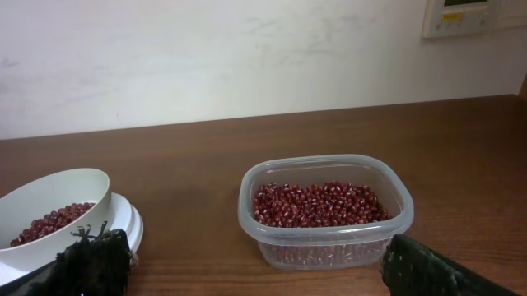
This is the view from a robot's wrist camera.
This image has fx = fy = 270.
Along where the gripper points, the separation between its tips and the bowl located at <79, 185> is 20.1 centimeters.
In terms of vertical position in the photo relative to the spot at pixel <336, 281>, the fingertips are further up.
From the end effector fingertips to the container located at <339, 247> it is 16.4 centimeters.
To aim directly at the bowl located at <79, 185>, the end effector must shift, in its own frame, down.
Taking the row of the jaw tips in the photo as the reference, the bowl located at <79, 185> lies above it.
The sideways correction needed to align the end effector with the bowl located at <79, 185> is 22.3 centimeters left.
